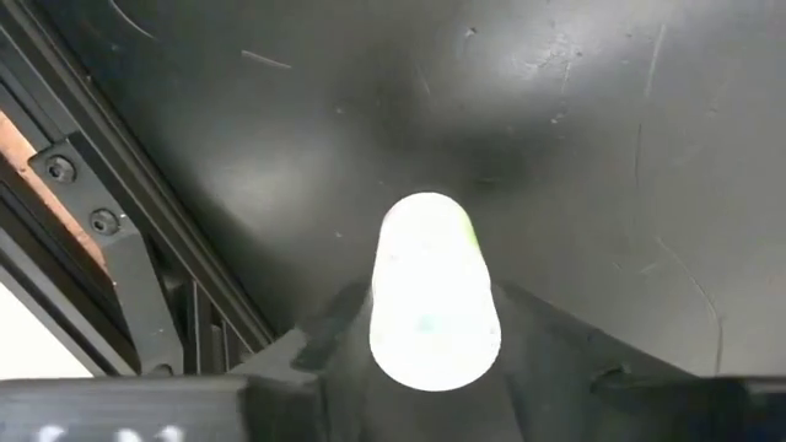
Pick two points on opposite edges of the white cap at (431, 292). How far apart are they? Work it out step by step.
True span ≈ 3.0 cm
Opposite edges: (370, 292), (491, 292)
Apparent span = 491 − 370 = 121 px
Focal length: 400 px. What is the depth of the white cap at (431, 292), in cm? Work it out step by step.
Depth = focal length × true span / apparent span = 400 × 3.0 / 121 = 9.9 cm
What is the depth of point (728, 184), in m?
0.14
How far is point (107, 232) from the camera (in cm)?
14.0
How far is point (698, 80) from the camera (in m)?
0.12
